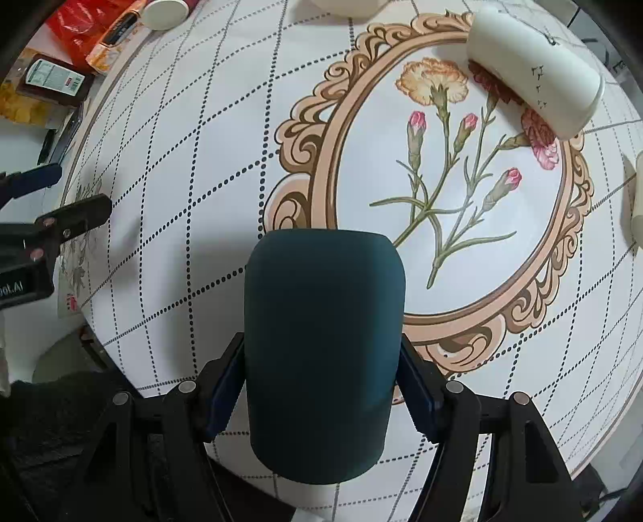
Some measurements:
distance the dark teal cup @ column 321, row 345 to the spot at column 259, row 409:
38 millimetres
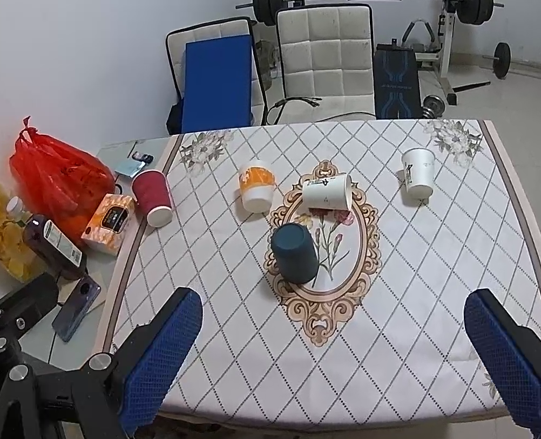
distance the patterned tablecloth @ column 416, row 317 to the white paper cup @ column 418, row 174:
280 millimetres
